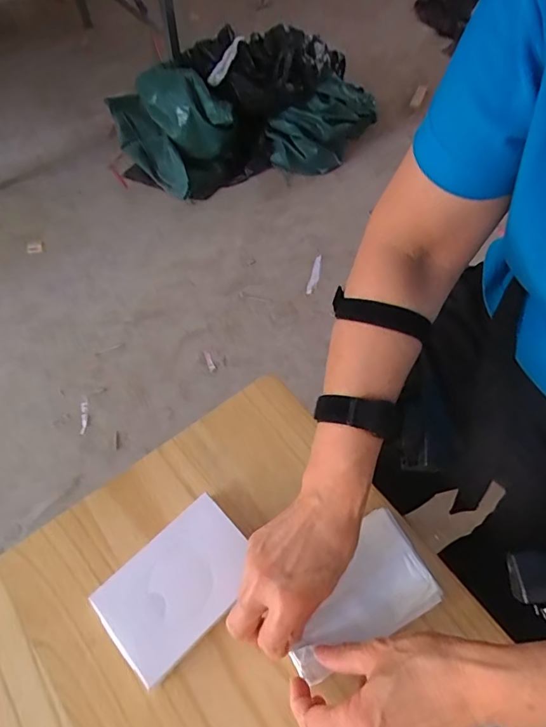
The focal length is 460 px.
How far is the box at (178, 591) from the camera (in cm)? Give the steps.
Opposite edges: (116, 646), (241, 532)
Real size ≈ 14.4 cm
Apparent size = √((241 − 116)² + (646 − 532)²) = 169 px
Depth = focal length × real size ÷ apparent size = 460 × 14.4 ÷ 169 = 39.2 cm
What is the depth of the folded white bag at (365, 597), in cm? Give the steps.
Opposite edges: (290, 659), (428, 567)
Real size ≈ 13.7 cm
Apparent size = √((428 − 290)² + (659 − 567)²) = 166 px
Depth = focal length × real size ÷ apparent size = 460 × 13.7 ÷ 166 = 38.0 cm
